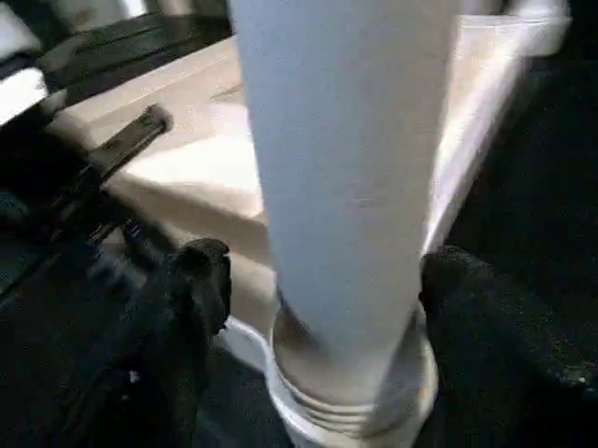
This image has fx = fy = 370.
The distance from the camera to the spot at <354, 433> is 10.3 cm.
